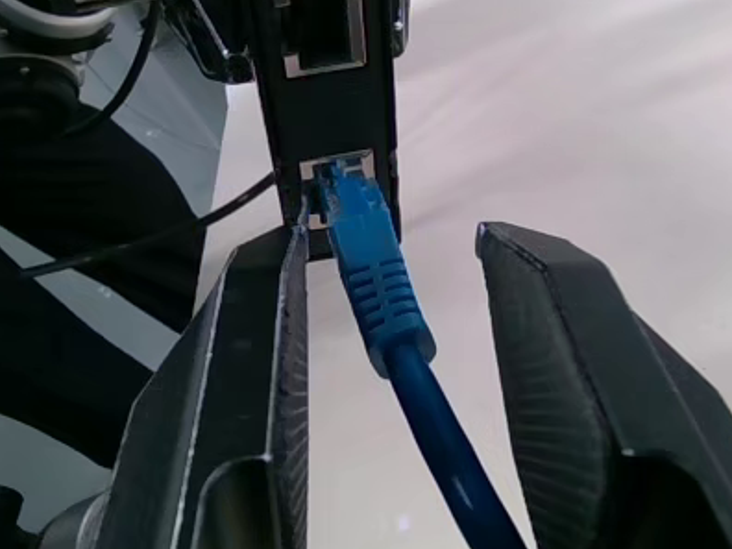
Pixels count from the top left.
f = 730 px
Is pixel (263, 424) farther from the camera than pixel (302, 228), or is it the other way around?

pixel (302, 228)

Is pixel (481, 102) farther from the camera than pixel (378, 8), or is it the other way around?

pixel (481, 102)

Is pixel (278, 333) farther from the camera than pixel (716, 124), or is it the other way around?

pixel (716, 124)

Compute the depth of pixel (213, 339) in camera coordinates. Give it in centimetres.

7.1

Measure the straight-line distance from pixel (378, 8) to pixel (716, 124). Give it in centimetres.

22.7

